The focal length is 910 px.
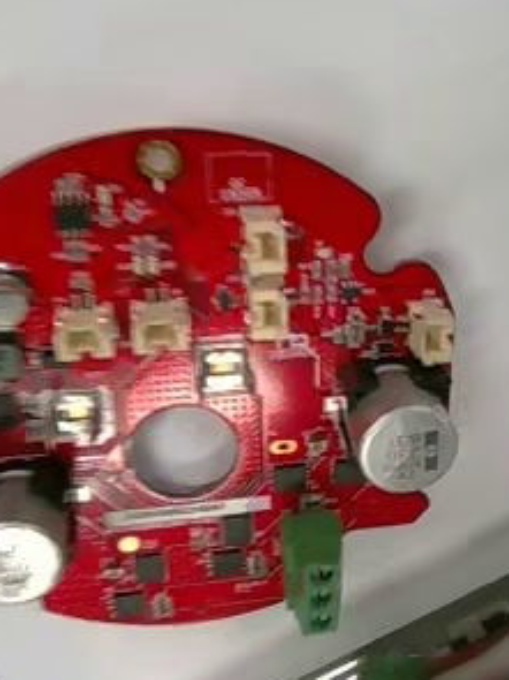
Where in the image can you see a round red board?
[162,383]

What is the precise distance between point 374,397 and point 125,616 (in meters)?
0.06

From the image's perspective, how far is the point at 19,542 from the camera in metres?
0.14

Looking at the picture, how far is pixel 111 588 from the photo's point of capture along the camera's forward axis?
6.49 inches

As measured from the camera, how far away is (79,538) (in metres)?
0.16

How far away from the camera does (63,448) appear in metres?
0.15

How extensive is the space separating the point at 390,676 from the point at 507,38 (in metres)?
0.12

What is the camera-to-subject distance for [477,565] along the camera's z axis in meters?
0.17

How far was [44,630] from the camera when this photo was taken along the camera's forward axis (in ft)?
0.55

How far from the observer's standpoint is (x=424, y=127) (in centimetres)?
14.9

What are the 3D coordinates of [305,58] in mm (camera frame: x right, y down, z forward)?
(8, -45, 145)

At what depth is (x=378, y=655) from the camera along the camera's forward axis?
17.4 centimetres

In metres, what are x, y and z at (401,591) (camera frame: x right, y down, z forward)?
(0.029, 0.049, 0.174)

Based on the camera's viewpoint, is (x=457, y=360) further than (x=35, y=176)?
Yes

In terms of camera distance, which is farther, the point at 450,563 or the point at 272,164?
the point at 450,563

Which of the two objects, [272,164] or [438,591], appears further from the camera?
[438,591]

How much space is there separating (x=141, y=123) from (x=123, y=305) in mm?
30

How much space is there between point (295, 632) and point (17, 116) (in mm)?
106
